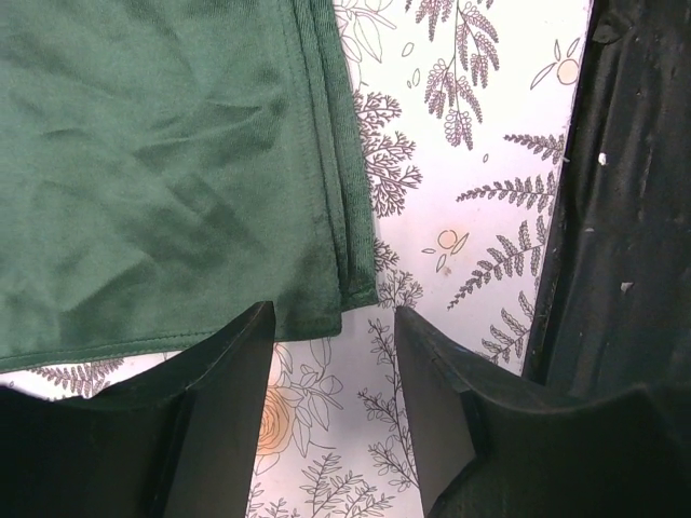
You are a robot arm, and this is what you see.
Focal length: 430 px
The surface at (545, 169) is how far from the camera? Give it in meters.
About 0.16 meters from the camera.
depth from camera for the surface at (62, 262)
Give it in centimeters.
Estimated at 18 centimeters.
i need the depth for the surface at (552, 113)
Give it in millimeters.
154 millimeters or so.
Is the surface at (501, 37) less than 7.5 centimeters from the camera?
No.
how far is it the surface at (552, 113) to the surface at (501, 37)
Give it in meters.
It's about 0.03 meters.
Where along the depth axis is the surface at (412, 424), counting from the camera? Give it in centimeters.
The camera is 12 centimeters from the surface at (412, 424).
